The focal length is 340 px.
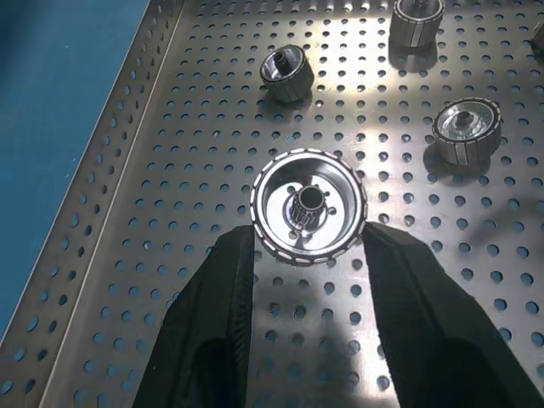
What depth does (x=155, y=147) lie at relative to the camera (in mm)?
246

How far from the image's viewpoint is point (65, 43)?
29.8 centimetres

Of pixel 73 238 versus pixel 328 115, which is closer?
pixel 73 238

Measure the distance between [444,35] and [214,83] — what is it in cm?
18.2

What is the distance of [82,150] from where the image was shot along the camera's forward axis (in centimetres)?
24.6

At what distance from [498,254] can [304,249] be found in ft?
0.452

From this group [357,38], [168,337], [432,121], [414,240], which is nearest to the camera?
[168,337]

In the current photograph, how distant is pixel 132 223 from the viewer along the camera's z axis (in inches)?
8.66

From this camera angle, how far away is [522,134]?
0.210 m

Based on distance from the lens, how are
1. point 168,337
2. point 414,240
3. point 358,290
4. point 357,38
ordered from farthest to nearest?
point 357,38, point 358,290, point 414,240, point 168,337

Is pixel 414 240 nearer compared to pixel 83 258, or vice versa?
pixel 414 240

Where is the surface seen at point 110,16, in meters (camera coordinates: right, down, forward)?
(-0.150, -0.176, 0.304)

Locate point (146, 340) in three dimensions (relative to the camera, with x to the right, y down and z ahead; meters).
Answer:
(-0.071, 0.076, 0.187)

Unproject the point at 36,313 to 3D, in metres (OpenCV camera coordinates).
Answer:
(-0.129, 0.058, 0.179)

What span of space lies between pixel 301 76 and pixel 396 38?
3.43 inches

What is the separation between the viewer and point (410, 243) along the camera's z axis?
0.082 metres

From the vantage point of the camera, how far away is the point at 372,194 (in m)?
0.208

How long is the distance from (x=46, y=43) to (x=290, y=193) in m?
0.318

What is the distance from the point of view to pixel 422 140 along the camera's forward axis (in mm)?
219

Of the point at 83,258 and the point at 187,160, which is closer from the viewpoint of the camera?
the point at 83,258

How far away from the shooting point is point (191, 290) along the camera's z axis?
0.243ft

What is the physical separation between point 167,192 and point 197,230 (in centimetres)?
3.8

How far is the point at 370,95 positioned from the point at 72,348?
251 mm
